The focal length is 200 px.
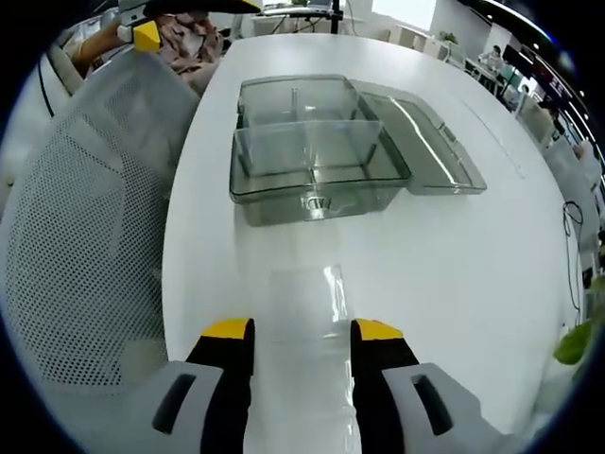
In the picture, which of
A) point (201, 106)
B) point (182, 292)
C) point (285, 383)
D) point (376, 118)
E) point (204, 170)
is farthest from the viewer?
point (201, 106)

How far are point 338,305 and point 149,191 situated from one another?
221 millimetres

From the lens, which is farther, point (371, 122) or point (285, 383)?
point (371, 122)

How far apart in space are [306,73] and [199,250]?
32.4 centimetres

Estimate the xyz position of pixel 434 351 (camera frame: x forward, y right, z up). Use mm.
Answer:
(108, 100, -92)

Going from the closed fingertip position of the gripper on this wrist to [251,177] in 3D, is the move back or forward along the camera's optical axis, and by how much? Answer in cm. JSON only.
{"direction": "forward", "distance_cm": 4.0}

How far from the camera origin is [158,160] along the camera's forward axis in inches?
7.33

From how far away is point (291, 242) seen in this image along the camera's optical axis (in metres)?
0.14

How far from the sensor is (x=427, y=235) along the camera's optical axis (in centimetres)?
14.7

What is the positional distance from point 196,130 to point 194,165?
67mm

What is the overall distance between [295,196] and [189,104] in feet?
0.92

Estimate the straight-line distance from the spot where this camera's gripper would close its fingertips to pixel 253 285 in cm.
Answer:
4.6

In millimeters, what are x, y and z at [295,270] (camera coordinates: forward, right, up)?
(135, -5, -27)

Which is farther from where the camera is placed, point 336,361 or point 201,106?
point 201,106

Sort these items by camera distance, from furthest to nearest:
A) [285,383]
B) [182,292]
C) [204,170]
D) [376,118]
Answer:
[204,170], [376,118], [182,292], [285,383]

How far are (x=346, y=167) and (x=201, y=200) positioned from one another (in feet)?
0.43

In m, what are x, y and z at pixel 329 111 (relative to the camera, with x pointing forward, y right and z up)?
(0.210, 0.032, 0.145)

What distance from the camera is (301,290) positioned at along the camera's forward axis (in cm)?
13.0

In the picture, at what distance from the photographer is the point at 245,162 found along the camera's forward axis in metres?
0.15

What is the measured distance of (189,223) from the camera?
14.8 cm

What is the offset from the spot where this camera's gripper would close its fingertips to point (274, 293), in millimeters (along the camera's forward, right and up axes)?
(3, -23, 20)

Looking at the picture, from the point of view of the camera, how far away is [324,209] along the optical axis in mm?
135

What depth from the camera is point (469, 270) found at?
134 mm

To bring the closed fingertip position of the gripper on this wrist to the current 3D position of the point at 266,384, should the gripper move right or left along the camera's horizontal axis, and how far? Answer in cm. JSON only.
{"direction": "left", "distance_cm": 2.9}

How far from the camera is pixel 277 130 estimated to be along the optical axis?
12.4cm

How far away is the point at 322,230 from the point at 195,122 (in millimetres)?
221

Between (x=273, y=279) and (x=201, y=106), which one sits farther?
(x=201, y=106)
